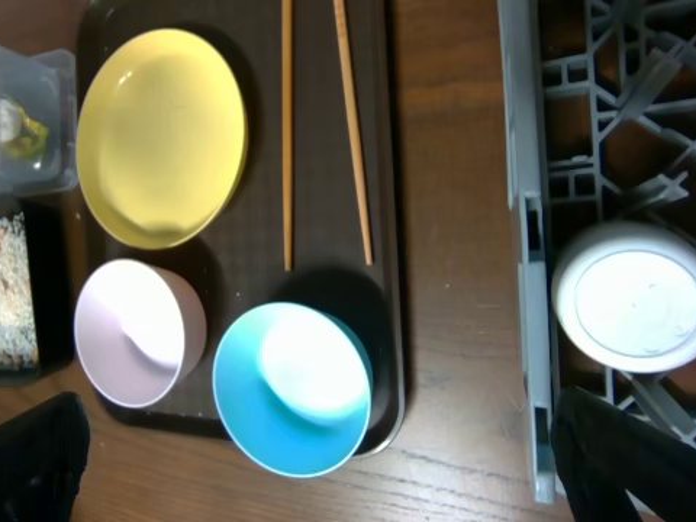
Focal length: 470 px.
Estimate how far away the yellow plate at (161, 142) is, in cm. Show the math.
Real size ≈ 18.1 cm
Opposite edges: (161, 31), (161, 247)
Size in pixels = 247 − 31 = 216 px
Depth = focal length × real size ÷ size in pixels = 470 × 18.1 ÷ 216 = 39.4 cm
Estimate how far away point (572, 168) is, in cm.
27.5
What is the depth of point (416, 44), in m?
0.323
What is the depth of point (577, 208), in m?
0.276
